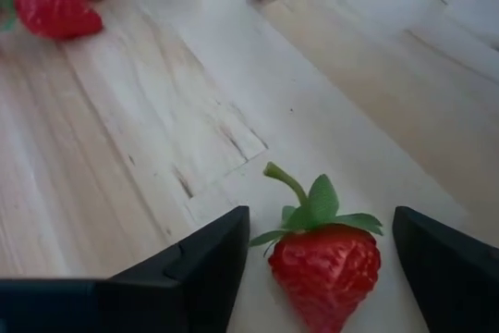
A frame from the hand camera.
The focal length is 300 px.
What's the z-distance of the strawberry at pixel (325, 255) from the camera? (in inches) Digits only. 3.0
